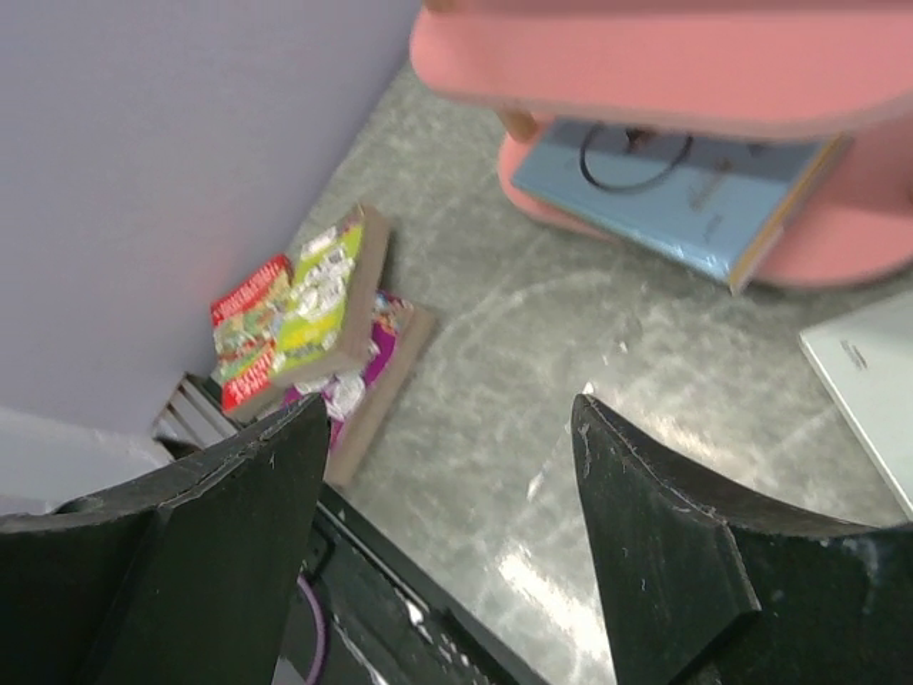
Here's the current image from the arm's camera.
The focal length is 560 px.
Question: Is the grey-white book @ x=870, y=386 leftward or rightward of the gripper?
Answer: Right.

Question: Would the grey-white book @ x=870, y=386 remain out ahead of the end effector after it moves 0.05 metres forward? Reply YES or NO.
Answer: YES.

